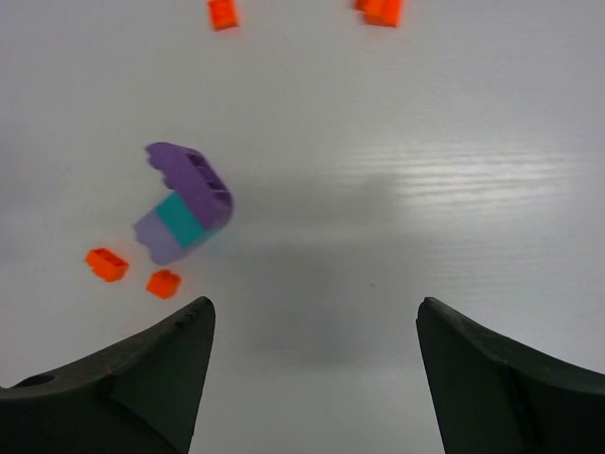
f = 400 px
If a tag for the gripper must sit beside it facing away from the orange stud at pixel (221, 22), should it go on the gripper's right or left side?

right

An instruction says 'move ___ from the orange stud to reach the small orange lego at pixel (110, 267)' in the camera's view. Which word would make it wrong, right or left?

right

If this photo were flipped left to right, which half would the small orange lego at pixel (110, 267) appear in, right or left?

right

Does the teal brick at pixel (172, 211) lie within pixel columns width / 2 to width?

no

